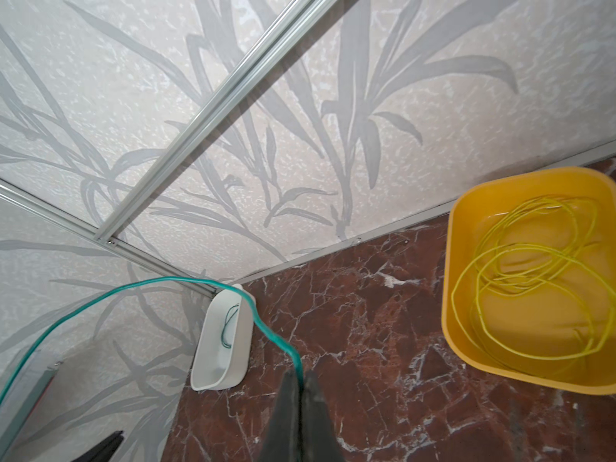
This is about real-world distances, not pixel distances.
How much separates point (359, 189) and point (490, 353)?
0.321m

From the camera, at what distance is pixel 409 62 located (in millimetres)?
353

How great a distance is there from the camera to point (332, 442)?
63 millimetres

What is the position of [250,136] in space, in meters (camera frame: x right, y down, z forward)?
(-0.106, -0.159, 0.462)

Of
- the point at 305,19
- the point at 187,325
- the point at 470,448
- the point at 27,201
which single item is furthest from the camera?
the point at 187,325

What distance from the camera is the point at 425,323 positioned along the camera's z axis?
41.7 centimetres

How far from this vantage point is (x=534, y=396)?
0.304 meters

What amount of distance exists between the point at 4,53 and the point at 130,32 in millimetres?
230

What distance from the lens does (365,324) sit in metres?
0.483

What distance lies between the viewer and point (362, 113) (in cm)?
41.1

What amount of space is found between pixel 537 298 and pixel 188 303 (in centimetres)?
93.8

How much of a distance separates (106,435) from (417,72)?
102.0cm

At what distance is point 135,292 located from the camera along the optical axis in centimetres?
79.7

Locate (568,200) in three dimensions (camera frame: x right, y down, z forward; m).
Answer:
(0.338, -0.037, 0.355)

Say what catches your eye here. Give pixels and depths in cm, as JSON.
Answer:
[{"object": "back wall", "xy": [295, 119], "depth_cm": 43.0}, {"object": "yellow bin", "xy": [450, 312], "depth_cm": 34.5}]

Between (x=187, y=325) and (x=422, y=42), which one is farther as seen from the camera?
(x=187, y=325)

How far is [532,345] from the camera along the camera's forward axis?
321 millimetres

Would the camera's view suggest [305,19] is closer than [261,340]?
Yes
